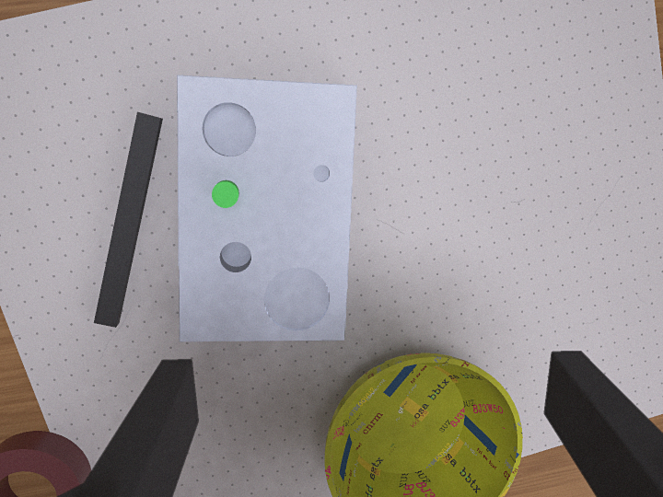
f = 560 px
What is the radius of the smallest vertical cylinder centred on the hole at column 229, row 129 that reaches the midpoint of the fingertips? 2.9 in
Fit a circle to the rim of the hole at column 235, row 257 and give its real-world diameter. 0.6 in
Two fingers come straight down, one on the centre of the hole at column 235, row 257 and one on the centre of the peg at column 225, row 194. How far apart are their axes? 1.3 in
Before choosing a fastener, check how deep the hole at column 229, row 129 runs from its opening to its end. 0.4 in
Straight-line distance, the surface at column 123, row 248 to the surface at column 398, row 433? 7.4 in
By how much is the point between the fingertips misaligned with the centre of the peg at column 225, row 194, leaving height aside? 2.0 in
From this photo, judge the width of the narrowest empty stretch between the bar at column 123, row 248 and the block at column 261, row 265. 0.4 in
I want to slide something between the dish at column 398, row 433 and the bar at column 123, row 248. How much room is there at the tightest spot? 4.9 in
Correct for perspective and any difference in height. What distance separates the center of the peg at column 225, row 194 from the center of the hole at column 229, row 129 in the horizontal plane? 1.2 in
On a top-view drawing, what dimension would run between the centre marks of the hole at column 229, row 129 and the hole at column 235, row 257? 2.5 in
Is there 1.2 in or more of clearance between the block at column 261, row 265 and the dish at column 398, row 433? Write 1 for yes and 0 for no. 0
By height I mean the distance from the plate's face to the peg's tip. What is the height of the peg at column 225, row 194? 0.4 in
